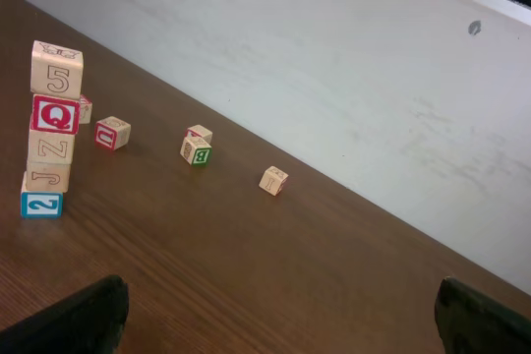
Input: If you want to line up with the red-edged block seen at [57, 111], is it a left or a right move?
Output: left
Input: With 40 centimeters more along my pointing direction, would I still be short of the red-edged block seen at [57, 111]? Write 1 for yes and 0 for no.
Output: 0
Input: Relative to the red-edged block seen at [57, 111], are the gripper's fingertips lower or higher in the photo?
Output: lower
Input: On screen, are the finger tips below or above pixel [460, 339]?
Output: above
